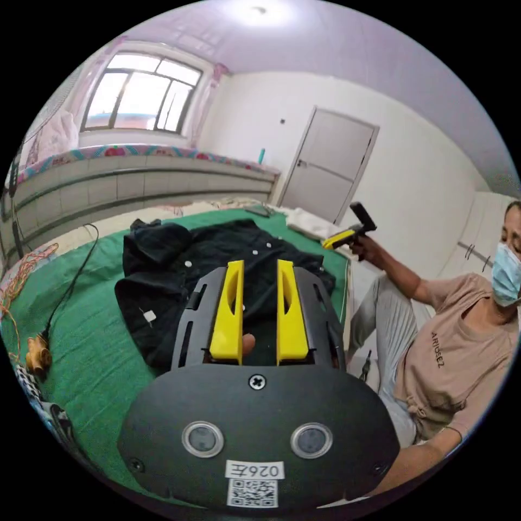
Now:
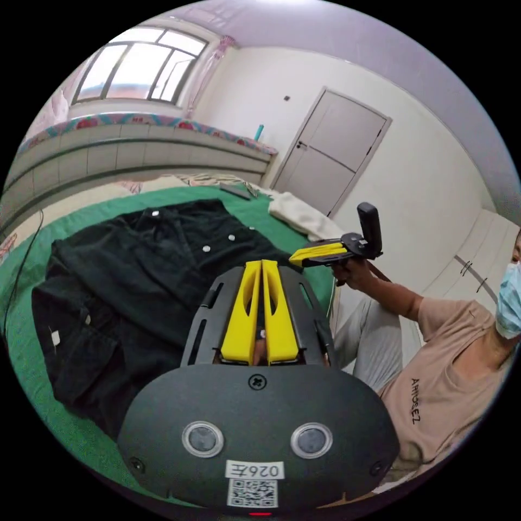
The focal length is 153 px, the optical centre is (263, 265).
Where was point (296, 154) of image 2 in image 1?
[297, 172]
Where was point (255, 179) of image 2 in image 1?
[263, 199]
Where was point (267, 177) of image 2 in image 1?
[274, 196]
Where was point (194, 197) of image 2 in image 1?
[231, 218]
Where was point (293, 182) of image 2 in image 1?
[298, 198]
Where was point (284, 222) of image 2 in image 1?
[300, 232]
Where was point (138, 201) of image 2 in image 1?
[190, 221]
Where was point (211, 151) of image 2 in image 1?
[225, 177]
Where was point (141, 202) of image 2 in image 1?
[193, 222]
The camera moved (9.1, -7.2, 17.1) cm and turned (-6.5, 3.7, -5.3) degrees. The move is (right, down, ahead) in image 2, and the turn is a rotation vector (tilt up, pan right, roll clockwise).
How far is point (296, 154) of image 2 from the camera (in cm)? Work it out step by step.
Same point in image 1: (297, 172)
Lens distortion: too large to triangulate
Depth ≈ 206.3 cm
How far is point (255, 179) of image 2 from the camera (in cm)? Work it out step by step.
Same point in image 1: (263, 199)
Lens distortion: too large to triangulate
Depth ≈ 238.9 cm
